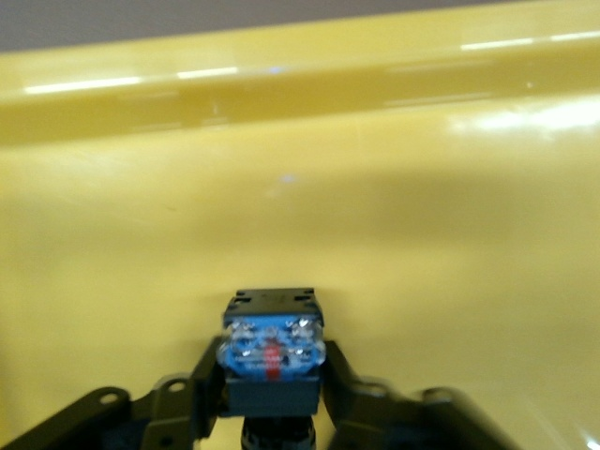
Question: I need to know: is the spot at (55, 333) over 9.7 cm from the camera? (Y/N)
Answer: Y

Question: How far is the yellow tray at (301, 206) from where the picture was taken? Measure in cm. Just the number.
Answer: 15.0

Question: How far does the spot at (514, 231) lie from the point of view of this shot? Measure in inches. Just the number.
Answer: 6.0

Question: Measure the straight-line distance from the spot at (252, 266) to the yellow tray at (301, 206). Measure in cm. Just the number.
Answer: 3.3

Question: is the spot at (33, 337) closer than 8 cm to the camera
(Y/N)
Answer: N

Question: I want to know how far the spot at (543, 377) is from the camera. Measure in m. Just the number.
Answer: 0.164

